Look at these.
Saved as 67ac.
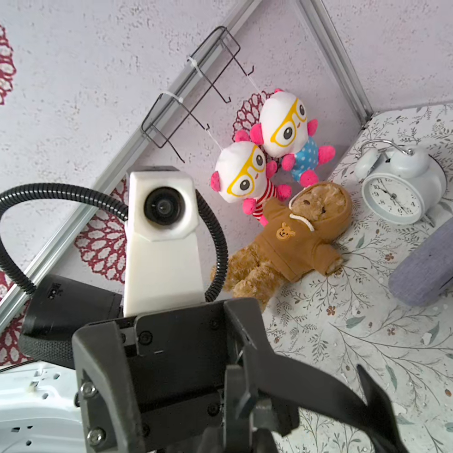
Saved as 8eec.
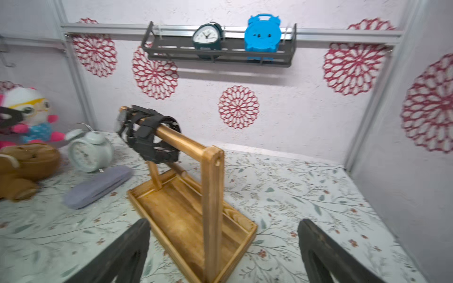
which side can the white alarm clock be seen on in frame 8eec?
Left
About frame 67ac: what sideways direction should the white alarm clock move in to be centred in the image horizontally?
Left
